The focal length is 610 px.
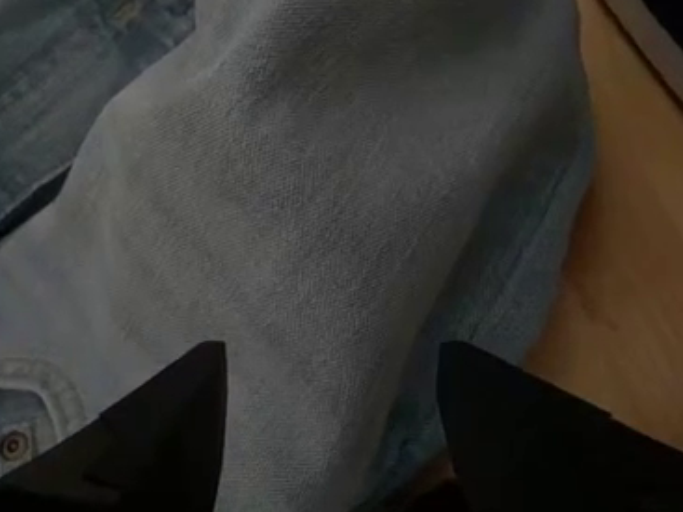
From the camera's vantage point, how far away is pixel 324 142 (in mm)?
139

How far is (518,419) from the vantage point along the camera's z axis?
0.079 metres

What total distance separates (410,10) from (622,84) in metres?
0.164

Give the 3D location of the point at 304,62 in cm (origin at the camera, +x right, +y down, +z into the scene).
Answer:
(-0.9, -4.3, 13.5)

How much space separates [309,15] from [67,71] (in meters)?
0.116

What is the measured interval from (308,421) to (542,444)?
76 millimetres

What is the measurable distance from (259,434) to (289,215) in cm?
5.3

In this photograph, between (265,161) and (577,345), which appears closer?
(265,161)

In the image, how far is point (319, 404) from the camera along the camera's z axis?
140 mm

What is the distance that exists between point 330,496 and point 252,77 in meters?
0.099

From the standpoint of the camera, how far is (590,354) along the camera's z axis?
0.222 m

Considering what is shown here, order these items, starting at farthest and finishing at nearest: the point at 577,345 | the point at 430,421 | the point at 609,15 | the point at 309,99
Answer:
1. the point at 609,15
2. the point at 577,345
3. the point at 430,421
4. the point at 309,99

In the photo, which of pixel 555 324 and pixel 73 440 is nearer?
pixel 73 440

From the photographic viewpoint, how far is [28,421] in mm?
191

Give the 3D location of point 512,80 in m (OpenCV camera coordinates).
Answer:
(0.043, -0.045, 0.161)

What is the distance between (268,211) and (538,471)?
0.278ft

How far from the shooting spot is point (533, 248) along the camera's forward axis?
0.186 m

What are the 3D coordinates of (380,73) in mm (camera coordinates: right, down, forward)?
(9, -43, 143)

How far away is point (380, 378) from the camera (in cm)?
14.5

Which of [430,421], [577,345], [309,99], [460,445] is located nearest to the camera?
[460,445]

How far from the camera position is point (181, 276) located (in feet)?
0.497

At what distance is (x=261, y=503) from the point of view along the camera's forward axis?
142 millimetres

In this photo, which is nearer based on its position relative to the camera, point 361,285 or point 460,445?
point 460,445
